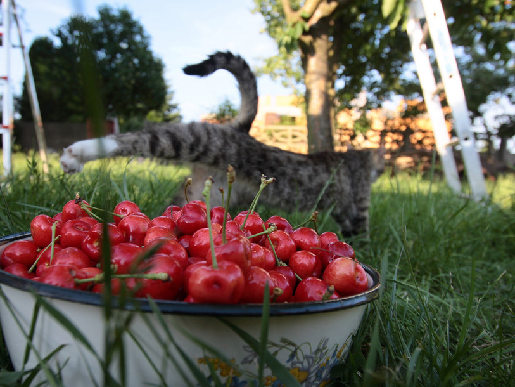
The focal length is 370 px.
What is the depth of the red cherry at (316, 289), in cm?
18.2
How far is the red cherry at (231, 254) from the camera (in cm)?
15.8
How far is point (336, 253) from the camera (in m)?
0.220
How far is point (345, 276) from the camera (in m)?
0.188
